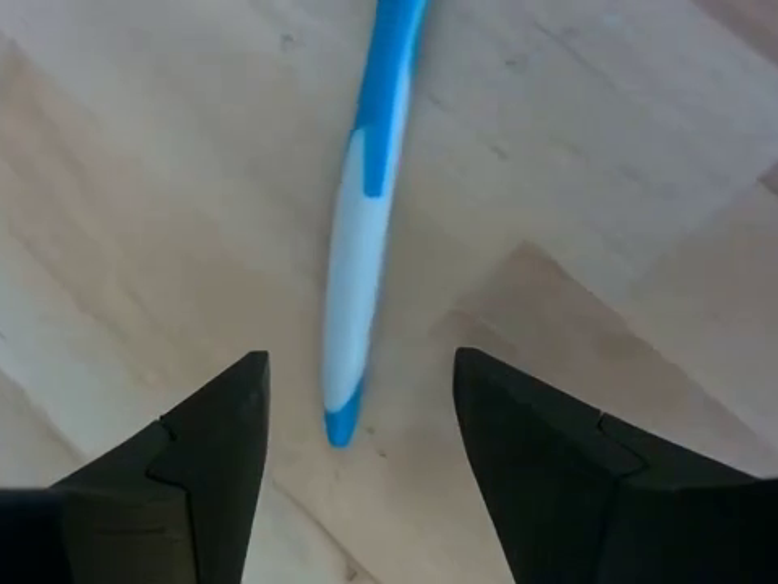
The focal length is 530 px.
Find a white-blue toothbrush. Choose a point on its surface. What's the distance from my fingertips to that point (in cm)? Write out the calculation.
Where the fingertips would meet: at (372, 376), depth ≈ 10.9 cm
White-blue toothbrush: at (359, 227), depth ≈ 10.3 cm
Ahead = object depth - fingertip depth = 10.3 - 10.9 = -0.6 cm
Right of the fingertips ≈ -0.3 cm
Down from the fingertips ≈ -3.0 cm
Straight-line distance = √(ahead² + right² + down²) = √((-0.6)² + (-0.3)² + (-3.0)²) = 3.1 cm
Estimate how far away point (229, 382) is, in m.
0.090
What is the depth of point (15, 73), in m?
0.131
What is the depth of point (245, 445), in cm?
8.2
